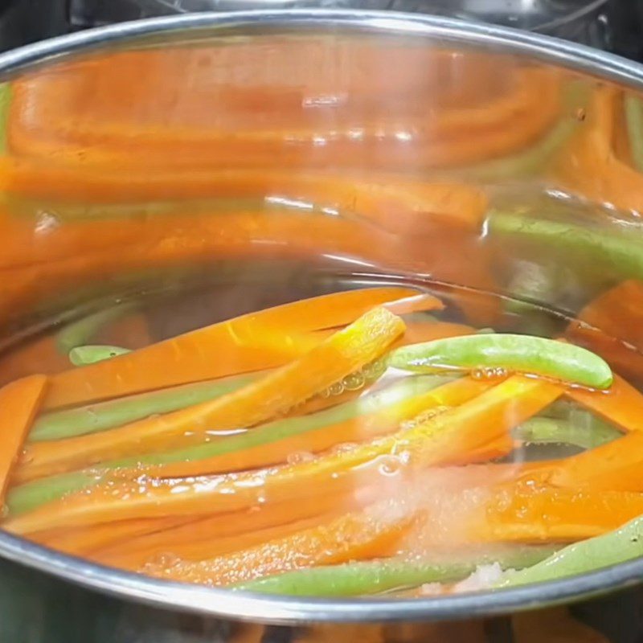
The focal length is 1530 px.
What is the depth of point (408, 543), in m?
0.311
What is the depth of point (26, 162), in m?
0.370
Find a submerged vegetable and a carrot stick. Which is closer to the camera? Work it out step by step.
Submerged vegetable: at (388, 573), depth ≈ 29.8 cm
Carrot stick: at (228, 404), depth ≈ 33.9 cm
Depths: 29.8 < 33.9
Closer to the camera: submerged vegetable
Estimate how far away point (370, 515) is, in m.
0.314
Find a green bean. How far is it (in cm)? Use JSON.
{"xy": [225, 444], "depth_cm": 33.9}
